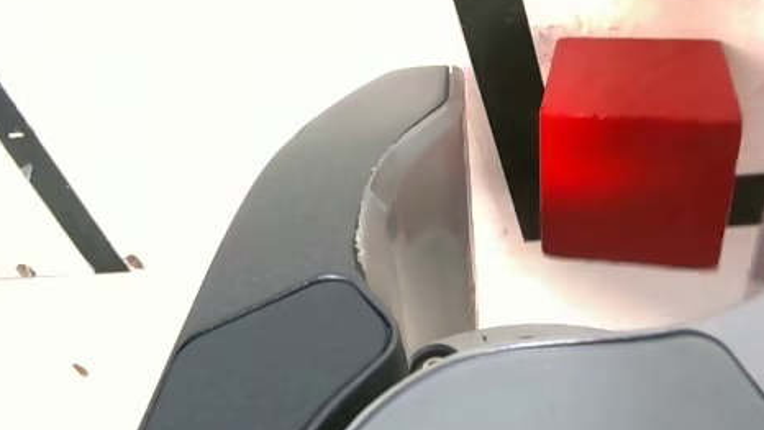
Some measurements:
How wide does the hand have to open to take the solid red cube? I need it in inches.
1.5 inches
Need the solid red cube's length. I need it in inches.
2.1 inches
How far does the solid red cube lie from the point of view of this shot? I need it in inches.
5.0 inches
